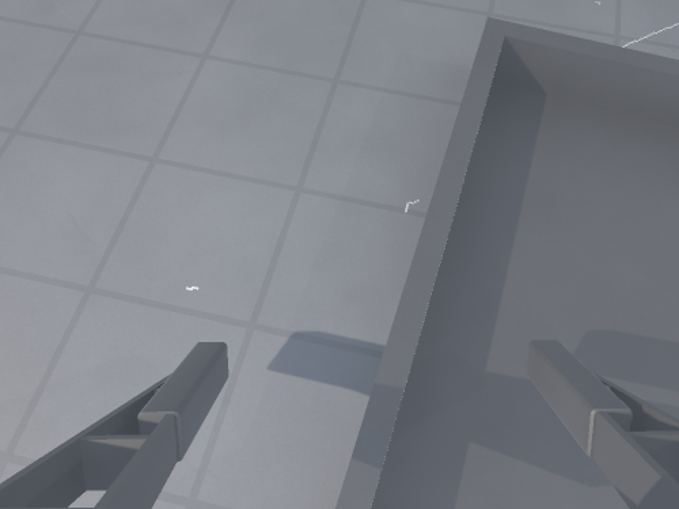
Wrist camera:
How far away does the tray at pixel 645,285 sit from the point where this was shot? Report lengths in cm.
Approximately 18.5 centimeters.
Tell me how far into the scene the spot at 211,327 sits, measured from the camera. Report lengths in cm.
About 18.3 centimeters.
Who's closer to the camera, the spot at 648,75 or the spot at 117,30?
The closer one is the spot at 648,75.
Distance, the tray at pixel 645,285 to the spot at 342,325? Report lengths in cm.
About 9.6 centimeters, straight-line.
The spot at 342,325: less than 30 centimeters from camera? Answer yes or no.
Yes
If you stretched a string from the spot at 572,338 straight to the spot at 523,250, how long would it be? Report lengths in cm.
I'd say 3.2 centimeters.
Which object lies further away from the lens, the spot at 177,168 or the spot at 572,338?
The spot at 177,168, it's more distant.
